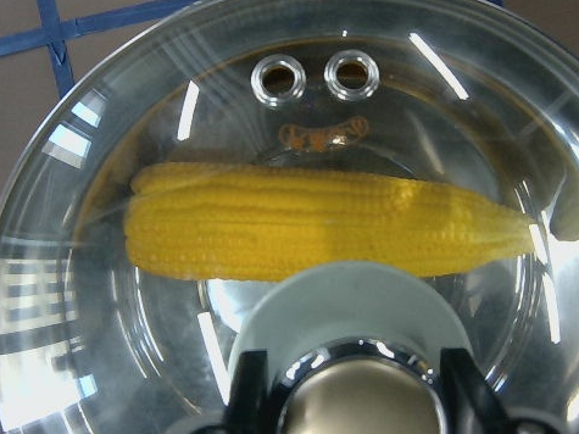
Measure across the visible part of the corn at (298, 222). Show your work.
Real size ~ 16.9 cm
Opposite edges: (126, 219), (528, 228)
Size in the image = sqrt((528 - 126)**2 + (228 - 219)**2) = 402 px
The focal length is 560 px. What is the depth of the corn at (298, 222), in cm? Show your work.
Depth = focal length * real size / size in the image = 560 * 16.9 / 402 = 23.5 cm
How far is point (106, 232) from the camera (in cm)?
22.1
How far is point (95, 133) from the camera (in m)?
0.195
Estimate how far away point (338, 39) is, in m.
0.195
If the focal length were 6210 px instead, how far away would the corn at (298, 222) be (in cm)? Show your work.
Depth = focal length * real size / size in the image = 6210 * 16.9 / 402 = 261.1 cm
